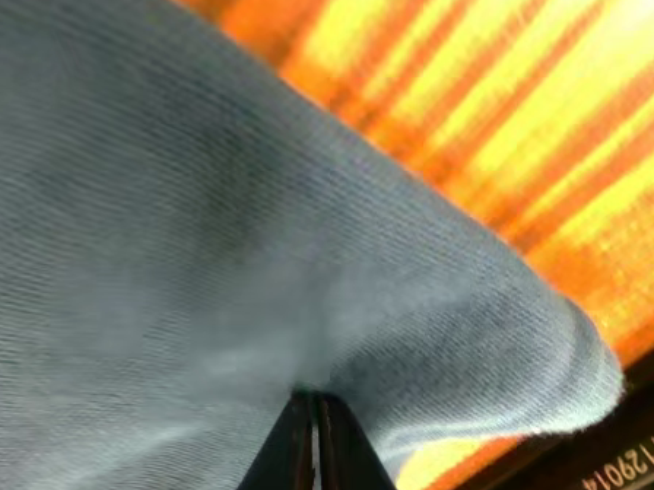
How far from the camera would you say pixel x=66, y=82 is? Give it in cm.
6.2 centimetres.
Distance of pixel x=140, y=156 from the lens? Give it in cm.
7.0 centimetres.
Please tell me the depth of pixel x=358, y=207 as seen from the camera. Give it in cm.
7.8 centimetres.
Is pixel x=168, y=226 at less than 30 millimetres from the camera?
No.
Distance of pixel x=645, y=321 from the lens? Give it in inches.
5.1 inches.
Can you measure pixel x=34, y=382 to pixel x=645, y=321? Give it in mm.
149 millimetres.
